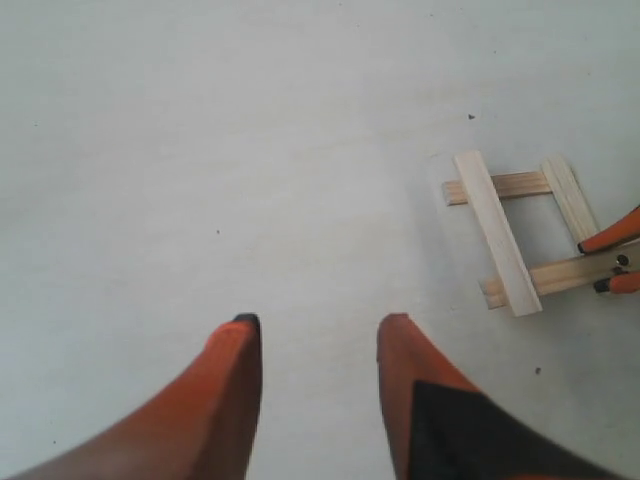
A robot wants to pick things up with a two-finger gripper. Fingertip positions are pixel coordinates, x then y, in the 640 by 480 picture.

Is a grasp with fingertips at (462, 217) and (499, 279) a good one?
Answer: No

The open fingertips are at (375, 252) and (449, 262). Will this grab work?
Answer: No

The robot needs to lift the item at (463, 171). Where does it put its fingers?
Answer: [[437, 236], [520, 245]]

